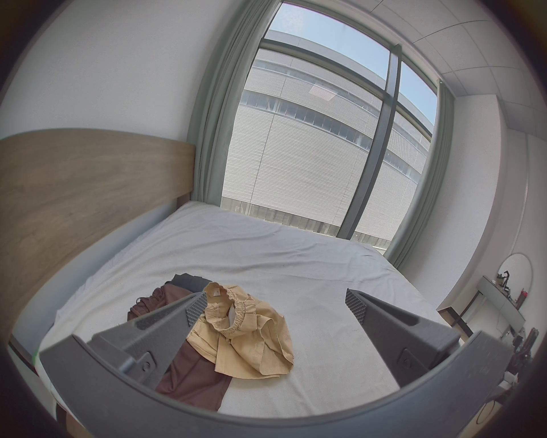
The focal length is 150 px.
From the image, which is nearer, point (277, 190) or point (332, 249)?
point (332, 249)

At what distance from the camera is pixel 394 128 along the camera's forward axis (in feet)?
3.846

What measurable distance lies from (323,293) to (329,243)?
667 millimetres

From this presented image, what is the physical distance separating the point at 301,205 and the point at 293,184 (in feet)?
0.757

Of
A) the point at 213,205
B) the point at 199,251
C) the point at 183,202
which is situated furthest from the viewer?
the point at 213,205

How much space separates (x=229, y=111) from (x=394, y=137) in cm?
168.7

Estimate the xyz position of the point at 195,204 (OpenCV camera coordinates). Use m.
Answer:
(-0.637, -0.119, 1.132)

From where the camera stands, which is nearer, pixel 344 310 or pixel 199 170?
pixel 344 310

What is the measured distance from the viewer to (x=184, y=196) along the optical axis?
1.101 meters

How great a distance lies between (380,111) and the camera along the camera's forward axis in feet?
3.862

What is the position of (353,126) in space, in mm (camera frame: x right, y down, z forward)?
(806, -939, 1229)

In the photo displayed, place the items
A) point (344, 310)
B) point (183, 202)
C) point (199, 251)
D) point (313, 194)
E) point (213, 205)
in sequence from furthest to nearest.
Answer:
1. point (313, 194)
2. point (213, 205)
3. point (183, 202)
4. point (199, 251)
5. point (344, 310)

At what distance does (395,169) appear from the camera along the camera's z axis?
1314 mm

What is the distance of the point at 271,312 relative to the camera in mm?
406

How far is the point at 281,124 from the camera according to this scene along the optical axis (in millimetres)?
1182

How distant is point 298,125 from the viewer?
1198 mm

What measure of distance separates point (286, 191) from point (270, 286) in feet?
3.226

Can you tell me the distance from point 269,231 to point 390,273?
109.8 cm

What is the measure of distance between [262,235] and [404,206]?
70.55 inches

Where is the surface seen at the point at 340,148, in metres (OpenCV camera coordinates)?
(0.669, -0.698, 1.302)

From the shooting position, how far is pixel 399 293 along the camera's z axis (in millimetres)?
750

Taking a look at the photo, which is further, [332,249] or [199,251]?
[332,249]

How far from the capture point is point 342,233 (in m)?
1.565
